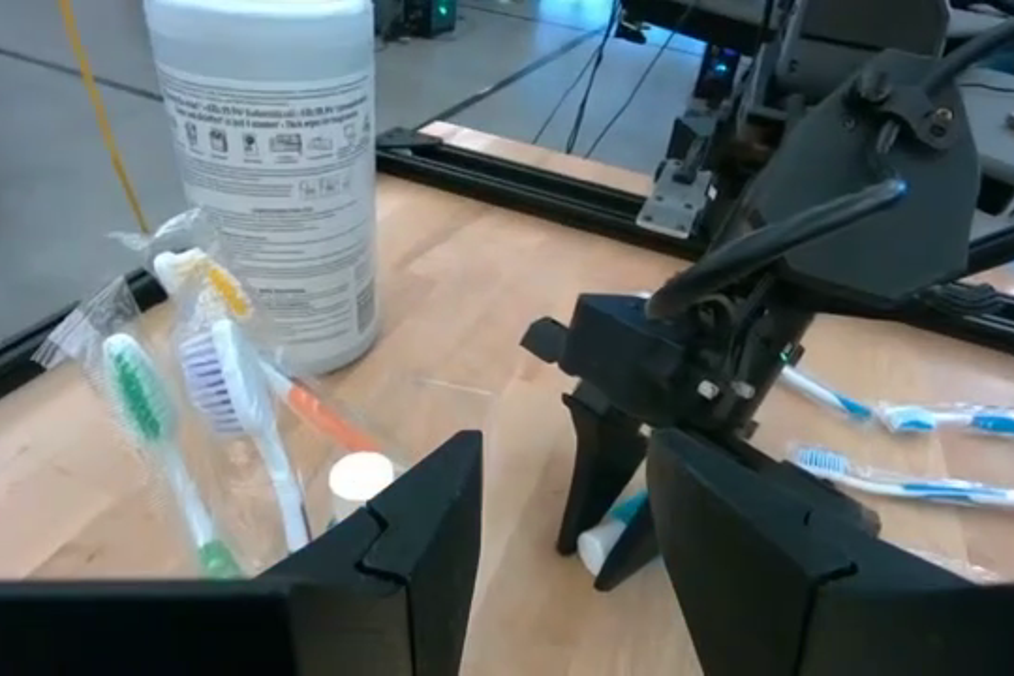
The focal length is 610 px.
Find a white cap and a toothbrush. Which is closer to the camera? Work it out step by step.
White cap: at (361, 472), depth: about 21.5 cm
Toothbrush: at (971, 494), depth: about 36.1 cm
Comparison: 21.5 < 36.1
Closer to the camera: white cap
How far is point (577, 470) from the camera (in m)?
0.297
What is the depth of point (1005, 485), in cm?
38.1
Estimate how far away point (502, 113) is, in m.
3.368
